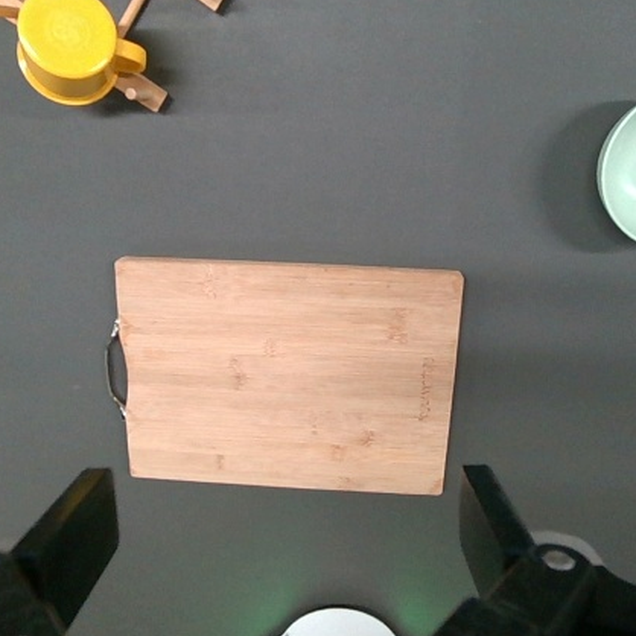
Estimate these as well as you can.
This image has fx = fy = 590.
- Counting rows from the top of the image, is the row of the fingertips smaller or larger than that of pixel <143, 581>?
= smaller
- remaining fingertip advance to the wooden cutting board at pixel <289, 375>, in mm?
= 414
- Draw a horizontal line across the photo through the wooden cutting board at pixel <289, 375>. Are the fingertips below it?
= yes
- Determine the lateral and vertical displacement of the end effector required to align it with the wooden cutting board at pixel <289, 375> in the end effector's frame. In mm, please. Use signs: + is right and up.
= [-27, -66]
